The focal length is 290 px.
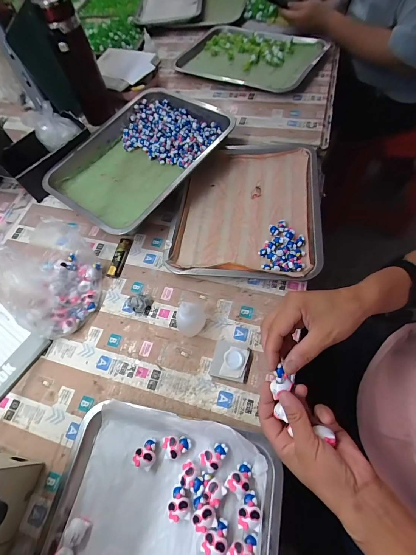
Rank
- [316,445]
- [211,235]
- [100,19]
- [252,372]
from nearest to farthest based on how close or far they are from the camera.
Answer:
[316,445] < [252,372] < [211,235] < [100,19]

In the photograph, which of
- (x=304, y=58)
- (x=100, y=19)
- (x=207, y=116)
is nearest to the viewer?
(x=207, y=116)

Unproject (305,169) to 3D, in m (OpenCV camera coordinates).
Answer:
(0.188, -0.208, 0.558)

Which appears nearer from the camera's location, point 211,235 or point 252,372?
point 252,372

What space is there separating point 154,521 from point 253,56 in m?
0.893

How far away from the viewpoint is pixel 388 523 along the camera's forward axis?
0.263 m

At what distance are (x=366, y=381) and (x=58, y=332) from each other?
18.46 inches

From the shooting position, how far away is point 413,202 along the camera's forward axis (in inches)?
45.58

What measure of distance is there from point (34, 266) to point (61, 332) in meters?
0.113

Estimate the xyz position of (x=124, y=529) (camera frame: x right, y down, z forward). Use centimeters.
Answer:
(-9.7, 29.2, 33.8)

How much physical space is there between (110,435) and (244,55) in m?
0.840

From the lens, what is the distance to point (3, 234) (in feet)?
1.920

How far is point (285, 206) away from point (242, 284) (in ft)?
0.571

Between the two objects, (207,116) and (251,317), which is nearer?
(251,317)

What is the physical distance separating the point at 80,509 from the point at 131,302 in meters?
0.267

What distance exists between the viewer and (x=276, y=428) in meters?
0.332

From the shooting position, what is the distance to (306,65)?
65.2 centimetres

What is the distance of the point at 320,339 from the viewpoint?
0.308 meters

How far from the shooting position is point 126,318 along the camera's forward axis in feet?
1.551

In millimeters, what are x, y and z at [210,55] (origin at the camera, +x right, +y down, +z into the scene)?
(7, -551, 714)

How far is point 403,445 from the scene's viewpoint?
35.3cm

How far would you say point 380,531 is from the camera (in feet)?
0.854

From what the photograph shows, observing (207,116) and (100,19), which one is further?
(100,19)
